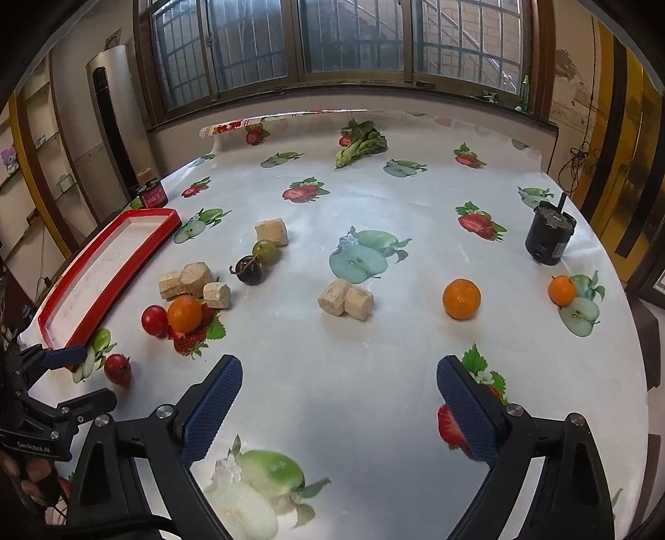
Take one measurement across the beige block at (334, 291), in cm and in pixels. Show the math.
True size: about 3.0 cm
Endpoints: (328, 312), (338, 279)
Size in the image = sqrt((338 - 328)^2 + (312 - 279)^2) = 34 px
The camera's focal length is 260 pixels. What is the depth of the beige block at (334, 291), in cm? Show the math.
Distance = focal length * true size / size in the image = 260 * 3.0 / 34 = 22.9 cm
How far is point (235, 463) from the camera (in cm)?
14.0
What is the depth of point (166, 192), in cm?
47.4
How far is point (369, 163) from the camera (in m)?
0.45
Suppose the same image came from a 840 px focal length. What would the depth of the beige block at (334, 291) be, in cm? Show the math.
Distance = focal length * true size / size in the image = 840 * 3.0 / 34 = 74.1 cm
